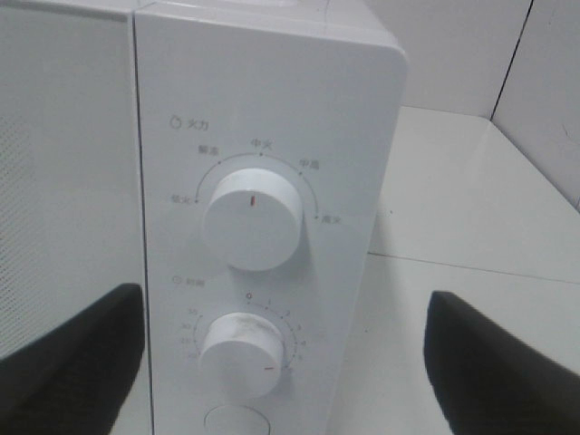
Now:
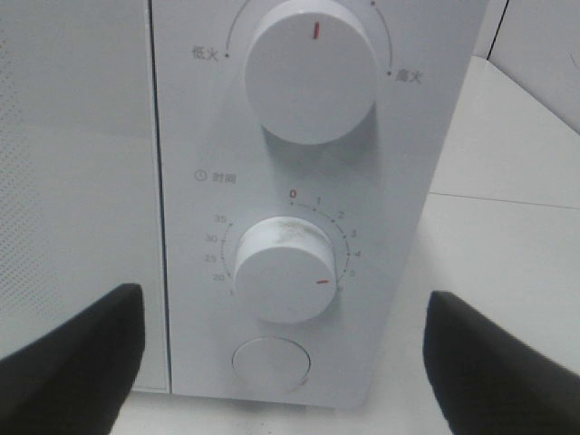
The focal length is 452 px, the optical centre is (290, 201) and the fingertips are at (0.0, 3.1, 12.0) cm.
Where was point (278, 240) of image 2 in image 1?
[234, 335]
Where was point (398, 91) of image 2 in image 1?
[324, 229]
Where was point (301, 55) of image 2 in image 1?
[243, 215]
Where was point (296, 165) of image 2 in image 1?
[251, 276]
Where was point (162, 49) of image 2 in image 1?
[150, 195]
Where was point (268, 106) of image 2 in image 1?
[222, 244]
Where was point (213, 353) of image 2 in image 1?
[188, 415]
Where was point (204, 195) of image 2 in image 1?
[180, 294]
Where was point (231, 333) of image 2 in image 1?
[203, 400]
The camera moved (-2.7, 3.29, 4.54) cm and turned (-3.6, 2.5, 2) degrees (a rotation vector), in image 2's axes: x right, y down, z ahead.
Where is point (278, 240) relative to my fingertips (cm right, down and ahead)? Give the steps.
In image 1: (234, 335)
Lens distortion: small
With the camera's turn undone = (234, 335) rotated by (3.6, -2.5, -2) degrees = (219, 308)
Shift in y = 308 - 240 = 68 px
Pixels from centre = 308 - 201 = 107 px
Depth = (focal length * move down - pixels from centre * move ahead) / shift = (452 * 3.29 - 107 * 4.54) / 68 = (1487.08 - 485.78) / 68 = 1001.3 / 68 = 14.7 cm
Right of the camera = (x - centre x) * depth / focal length = (278 - 290) * 14.7 / 452 = -0.4 cm
Down from the camera = (y - centre y) * depth / focal length = (240 - 201) * 14.7 / 452 = 1.3 cm
From the fingertips = (right, down, depth) - fingertips = (-0.4, 1.3, 14.7) - (0.0, 3.1, 12.0) = (-0.4, -1.8, 2.7) cm
Between the fingers? no
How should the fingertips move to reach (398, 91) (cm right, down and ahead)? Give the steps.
In image 1: (324, 229)
Lens distortion: small
With the camera's turn undone = (324, 229) rotated by (3.6, -2.5, -2) degrees = (305, 200)
Shift in y = 200 - 91 = 109 px
Pixels from centre = 200 - 201 = -1 px
Depth = (focal length * move down - pixels from centre * move ahead) / shift = (452 * 3.29 - (-1) * 4.54) / 109 = (1487.08 - (-4.54)) / 109 = 1491.62 / 109 = 13.7 cm
Right of the camera = (x - centre x) * depth / focal length = (398 - 290) * 13.7 / 452 = 3.3 cm
Down from the camera = (y - centre y) * depth / focal length = (91 - 201) * 13.7 / 452 = -3.3 cm
From the fingertips = (right, down, depth) - fingertips = (3.3, -3.3, 13.7) - (0.0, 3.1, 12.0) = (3.3, -6.4, 1.7) cm
Between the fingers? no
